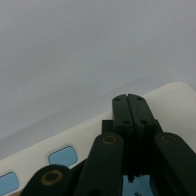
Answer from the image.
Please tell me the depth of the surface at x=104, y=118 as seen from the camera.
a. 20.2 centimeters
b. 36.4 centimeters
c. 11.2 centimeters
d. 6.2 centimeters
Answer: c
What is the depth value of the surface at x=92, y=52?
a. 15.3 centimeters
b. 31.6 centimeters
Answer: a
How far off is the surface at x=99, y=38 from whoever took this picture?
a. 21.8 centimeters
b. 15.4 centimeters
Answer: b
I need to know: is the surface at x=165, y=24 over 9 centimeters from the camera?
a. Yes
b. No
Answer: a
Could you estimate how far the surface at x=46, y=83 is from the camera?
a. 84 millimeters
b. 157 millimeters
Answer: b
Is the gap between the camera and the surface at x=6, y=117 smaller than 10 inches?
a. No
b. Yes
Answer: b
